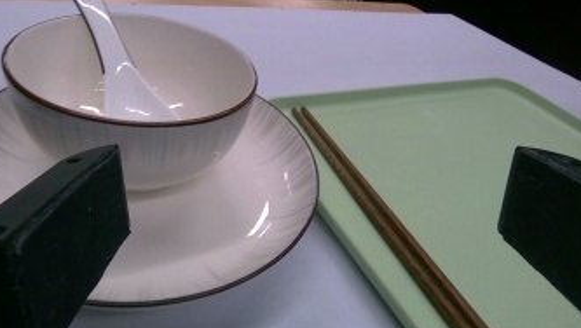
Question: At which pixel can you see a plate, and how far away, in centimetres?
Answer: 192,248, 19 cm

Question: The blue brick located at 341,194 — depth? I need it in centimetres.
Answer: This photo doesn't show any blue brick.

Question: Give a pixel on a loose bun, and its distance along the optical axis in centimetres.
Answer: This photo doesn't show any loose bun.

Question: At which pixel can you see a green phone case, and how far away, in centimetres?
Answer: I can't answer that: there isn't a green phone case in the photo.

